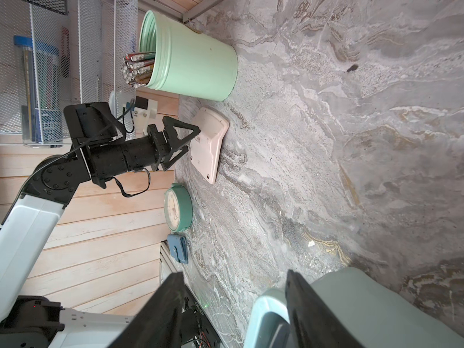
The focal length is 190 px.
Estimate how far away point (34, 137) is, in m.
0.41
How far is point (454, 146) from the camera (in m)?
0.17
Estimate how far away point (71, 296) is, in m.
0.61
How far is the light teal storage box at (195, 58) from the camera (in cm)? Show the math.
Actual size ≈ 18.1 cm
Edge pixels: (138, 47), (237, 67)
Size in the image = sqrt((237 - 138)^2 + (67 - 47)^2) = 101 px
Distance from the camera = focal length * actual size / size in the image = 190 * 18.1 / 101 = 34.0 cm
